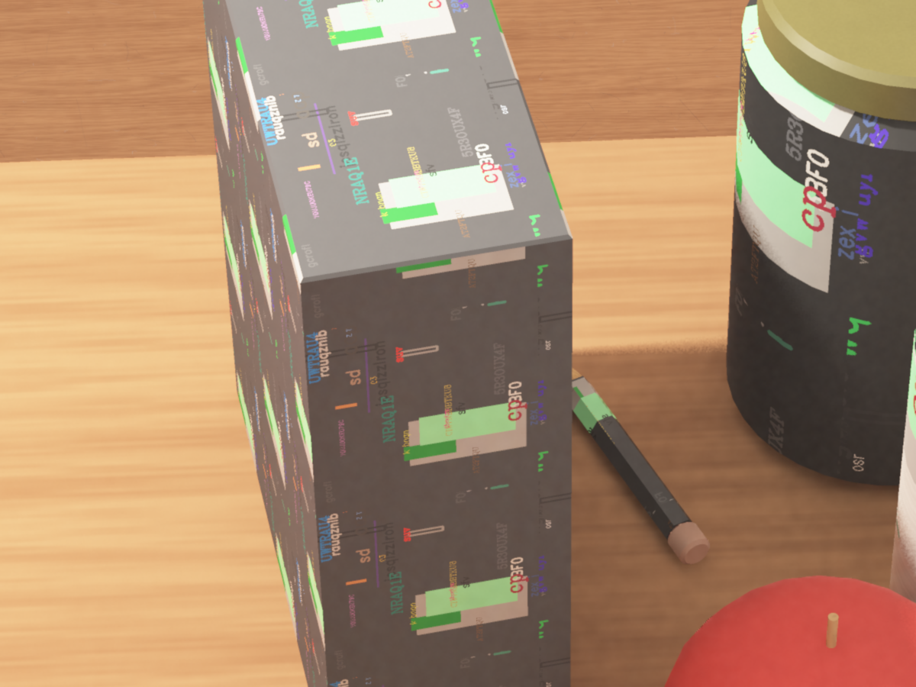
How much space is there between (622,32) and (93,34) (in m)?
0.358

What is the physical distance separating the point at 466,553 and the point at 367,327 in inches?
3.39

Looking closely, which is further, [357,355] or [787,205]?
[787,205]

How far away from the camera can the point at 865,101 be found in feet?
3.091

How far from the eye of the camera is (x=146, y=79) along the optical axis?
2.517 metres

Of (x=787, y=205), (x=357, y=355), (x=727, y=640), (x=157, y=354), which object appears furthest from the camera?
(x=157, y=354)

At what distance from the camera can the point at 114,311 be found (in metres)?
1.096

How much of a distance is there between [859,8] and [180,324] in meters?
0.243

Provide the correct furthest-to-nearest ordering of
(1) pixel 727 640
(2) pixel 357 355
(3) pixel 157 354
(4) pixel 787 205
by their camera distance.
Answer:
(3) pixel 157 354 → (4) pixel 787 205 → (1) pixel 727 640 → (2) pixel 357 355

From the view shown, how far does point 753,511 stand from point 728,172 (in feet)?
0.446

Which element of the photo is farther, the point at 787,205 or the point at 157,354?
the point at 157,354

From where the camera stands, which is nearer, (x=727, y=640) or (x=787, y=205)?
(x=727, y=640)

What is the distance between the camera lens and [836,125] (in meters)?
0.950

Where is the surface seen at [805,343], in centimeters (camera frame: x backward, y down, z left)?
(-100.7, 0.0, -9.3)

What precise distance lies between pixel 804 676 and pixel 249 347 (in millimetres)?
188

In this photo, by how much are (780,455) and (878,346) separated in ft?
0.218

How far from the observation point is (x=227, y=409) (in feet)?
3.504

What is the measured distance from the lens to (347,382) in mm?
860

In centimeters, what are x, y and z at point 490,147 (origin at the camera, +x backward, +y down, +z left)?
(-86.3, -4.5, -0.7)

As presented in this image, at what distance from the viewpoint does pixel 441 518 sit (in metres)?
0.901

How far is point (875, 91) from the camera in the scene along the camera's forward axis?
3.080ft

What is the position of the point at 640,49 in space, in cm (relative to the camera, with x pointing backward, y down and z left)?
(-252.9, -19.8, -12.3)

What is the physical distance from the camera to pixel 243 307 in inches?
39.40
